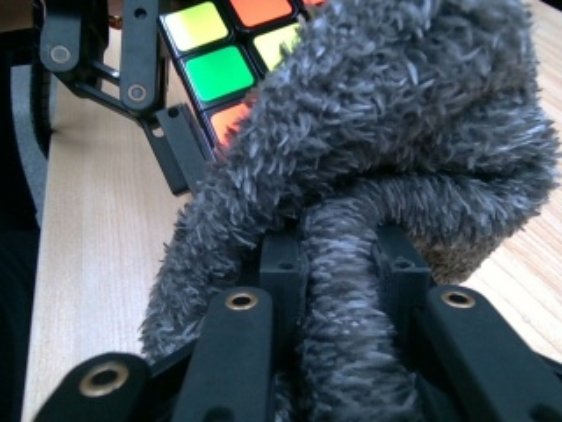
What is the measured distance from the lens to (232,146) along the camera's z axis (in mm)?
78

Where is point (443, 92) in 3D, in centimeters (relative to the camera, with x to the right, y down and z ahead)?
(3.7, -2.7, 8.5)

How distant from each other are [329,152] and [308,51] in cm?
1.9

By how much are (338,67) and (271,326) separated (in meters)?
0.05

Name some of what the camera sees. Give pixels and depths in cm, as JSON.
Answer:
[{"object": "cube", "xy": [223, 51], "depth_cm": 11.0}, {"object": "cloth", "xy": [399, 130], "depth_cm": 9.0}]

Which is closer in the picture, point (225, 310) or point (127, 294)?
point (225, 310)

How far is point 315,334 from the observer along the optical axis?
74 millimetres

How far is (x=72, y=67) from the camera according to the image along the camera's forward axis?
0.11m

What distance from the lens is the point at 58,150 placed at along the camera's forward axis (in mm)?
268

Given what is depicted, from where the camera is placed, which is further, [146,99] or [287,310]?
[146,99]

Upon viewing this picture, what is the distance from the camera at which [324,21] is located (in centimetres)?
7.2

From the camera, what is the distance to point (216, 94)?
9.7cm

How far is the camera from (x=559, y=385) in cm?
4.8

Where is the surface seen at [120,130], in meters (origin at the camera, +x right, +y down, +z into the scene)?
(-0.117, -0.059, 0.284)

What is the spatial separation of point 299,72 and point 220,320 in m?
0.05

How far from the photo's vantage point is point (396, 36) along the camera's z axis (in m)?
0.07

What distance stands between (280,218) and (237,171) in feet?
0.05

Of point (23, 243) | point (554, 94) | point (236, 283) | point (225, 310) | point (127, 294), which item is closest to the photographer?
point (225, 310)
